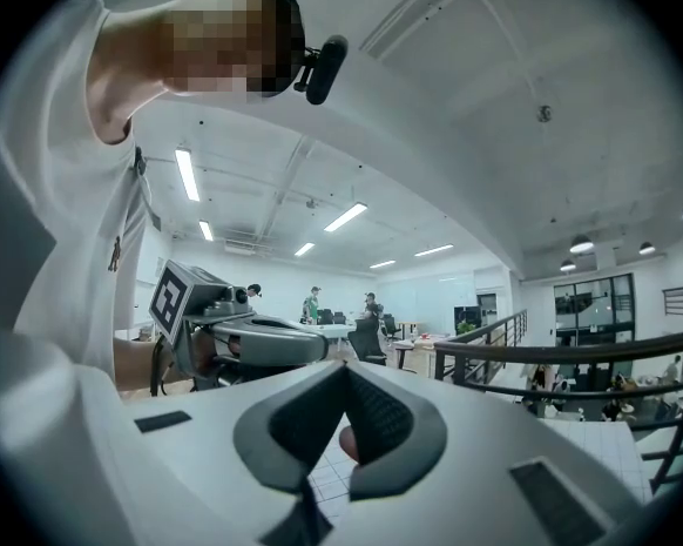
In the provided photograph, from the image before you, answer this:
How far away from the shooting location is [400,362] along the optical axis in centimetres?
200.9

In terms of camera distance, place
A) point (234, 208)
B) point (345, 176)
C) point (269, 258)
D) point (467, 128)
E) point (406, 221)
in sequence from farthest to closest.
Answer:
point (269, 258) → point (406, 221) → point (234, 208) → point (345, 176) → point (467, 128)

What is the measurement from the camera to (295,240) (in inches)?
231.90

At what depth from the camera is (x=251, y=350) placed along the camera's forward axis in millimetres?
120

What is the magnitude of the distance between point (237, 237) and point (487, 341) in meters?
6.142

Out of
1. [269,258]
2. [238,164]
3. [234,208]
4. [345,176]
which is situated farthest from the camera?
[269,258]

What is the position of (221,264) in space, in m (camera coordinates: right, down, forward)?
(-3.638, -0.246, 4.780)

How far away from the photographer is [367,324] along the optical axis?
2.283 metres

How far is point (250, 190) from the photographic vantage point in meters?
3.210

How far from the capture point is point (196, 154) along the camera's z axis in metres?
2.075

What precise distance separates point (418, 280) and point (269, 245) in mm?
5119

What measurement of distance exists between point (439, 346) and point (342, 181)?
321.0cm

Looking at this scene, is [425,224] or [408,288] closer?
[425,224]

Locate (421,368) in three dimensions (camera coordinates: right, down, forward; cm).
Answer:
(168.1, 200.6, 326.3)

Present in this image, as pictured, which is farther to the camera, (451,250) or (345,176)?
(451,250)

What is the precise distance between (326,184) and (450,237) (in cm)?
443.8

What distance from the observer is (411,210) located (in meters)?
4.113

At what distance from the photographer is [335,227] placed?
334.5 cm

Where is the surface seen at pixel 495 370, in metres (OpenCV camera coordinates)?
(2.121, 1.353, 1.779)

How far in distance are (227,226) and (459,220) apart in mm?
5447

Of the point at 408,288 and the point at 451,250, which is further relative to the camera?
the point at 408,288

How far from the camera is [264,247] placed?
5.231 m

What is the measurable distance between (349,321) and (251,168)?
17.124 feet
